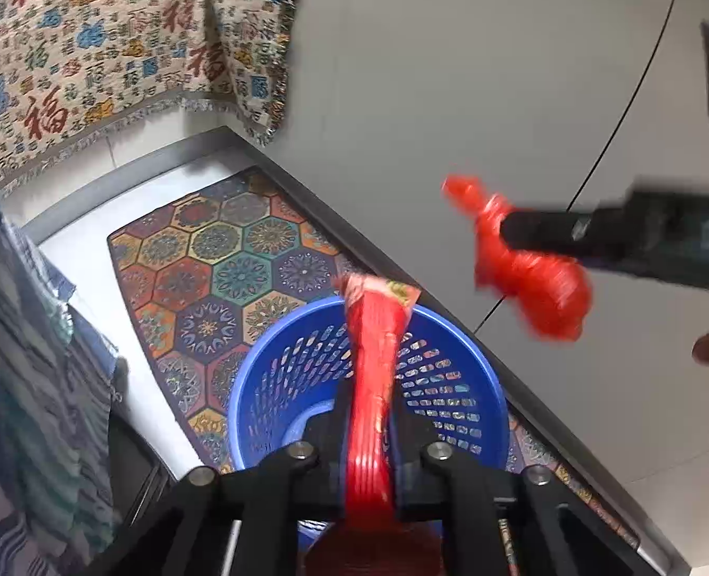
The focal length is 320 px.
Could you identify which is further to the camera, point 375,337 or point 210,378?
point 210,378

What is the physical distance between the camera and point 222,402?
1.539 ft

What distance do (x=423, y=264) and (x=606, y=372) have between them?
1.095ft

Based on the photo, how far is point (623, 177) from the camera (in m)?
0.22

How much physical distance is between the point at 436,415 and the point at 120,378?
53.3cm

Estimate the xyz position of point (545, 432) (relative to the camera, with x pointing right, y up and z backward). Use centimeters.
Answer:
(34.4, -25.9, -46.1)

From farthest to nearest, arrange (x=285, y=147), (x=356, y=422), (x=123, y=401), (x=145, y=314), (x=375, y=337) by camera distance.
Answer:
1. (x=285, y=147)
2. (x=145, y=314)
3. (x=123, y=401)
4. (x=375, y=337)
5. (x=356, y=422)

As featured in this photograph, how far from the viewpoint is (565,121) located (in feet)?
0.80

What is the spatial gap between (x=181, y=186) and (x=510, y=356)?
90.5 cm

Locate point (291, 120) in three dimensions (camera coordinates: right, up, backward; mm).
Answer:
(-132, 344, -589)

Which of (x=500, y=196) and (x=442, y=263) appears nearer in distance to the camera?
(x=500, y=196)

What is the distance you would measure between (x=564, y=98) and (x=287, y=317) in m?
0.36

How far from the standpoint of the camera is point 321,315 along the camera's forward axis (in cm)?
31.7

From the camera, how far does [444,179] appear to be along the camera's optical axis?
0.41 m

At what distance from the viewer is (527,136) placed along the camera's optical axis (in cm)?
28.7

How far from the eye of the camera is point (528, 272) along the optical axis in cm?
11.4

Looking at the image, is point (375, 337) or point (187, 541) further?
point (375, 337)

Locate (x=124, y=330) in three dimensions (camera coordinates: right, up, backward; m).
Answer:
(-0.452, -0.078, -0.508)

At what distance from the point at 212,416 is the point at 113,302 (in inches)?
13.49

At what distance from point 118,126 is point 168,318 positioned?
53.1cm

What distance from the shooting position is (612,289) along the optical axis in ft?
0.92

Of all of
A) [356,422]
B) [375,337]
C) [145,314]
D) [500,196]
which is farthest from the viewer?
[145,314]

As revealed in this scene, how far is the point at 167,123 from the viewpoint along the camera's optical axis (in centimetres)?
69.5
